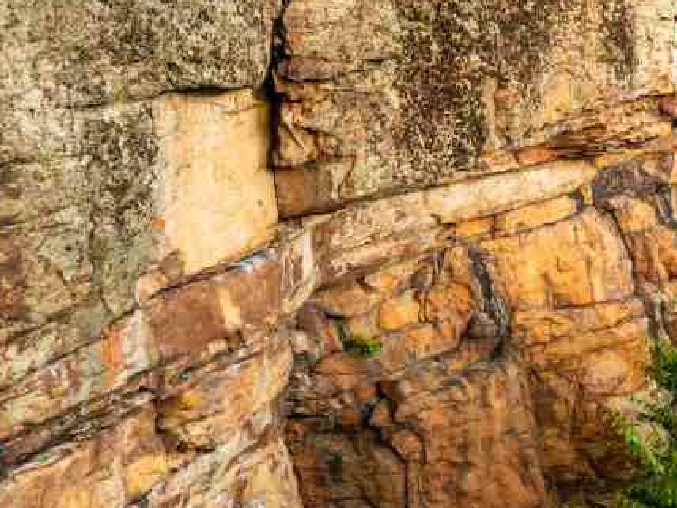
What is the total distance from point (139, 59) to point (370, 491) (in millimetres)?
4974

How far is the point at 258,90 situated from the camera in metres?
11.2

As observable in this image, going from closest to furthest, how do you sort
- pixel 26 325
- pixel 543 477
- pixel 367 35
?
1. pixel 26 325
2. pixel 367 35
3. pixel 543 477

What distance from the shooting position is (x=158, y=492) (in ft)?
34.6

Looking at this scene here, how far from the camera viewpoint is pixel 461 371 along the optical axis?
42.8 ft

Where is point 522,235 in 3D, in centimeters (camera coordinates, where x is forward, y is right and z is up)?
(1378, 196, 21)

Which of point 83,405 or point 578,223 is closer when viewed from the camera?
point 83,405

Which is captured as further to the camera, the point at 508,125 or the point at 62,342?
the point at 508,125

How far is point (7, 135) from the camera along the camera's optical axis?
363 inches

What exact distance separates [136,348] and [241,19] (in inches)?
105

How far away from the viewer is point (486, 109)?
41.8ft

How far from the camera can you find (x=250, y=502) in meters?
11.5

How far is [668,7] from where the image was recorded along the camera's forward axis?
14621mm

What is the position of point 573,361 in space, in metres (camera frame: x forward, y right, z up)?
(14.10, 2.58, -1.20)

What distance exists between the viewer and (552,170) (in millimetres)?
14027

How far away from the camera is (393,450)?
41.8ft

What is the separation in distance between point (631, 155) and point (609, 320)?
2087 millimetres

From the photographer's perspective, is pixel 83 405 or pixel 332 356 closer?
pixel 83 405

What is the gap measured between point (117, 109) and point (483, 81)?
410 cm

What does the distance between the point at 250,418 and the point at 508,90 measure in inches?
163

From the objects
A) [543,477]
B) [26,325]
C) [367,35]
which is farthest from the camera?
[543,477]

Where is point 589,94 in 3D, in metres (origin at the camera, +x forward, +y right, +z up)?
(13.77, 2.69, 1.74)

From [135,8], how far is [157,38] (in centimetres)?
28
